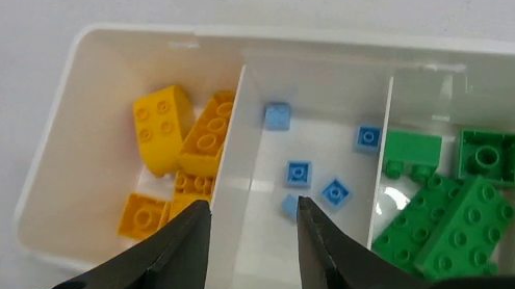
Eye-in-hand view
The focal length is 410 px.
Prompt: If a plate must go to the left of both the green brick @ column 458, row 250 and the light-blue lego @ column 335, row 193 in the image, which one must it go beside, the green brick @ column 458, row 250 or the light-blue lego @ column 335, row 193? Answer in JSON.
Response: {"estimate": "the light-blue lego"}

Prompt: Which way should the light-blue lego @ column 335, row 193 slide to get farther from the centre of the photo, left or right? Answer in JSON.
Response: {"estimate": "right"}

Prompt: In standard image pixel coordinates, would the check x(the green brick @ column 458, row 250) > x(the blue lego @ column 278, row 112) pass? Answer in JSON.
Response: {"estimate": "yes"}

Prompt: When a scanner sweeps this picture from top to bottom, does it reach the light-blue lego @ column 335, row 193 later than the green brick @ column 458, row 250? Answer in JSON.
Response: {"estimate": "no"}

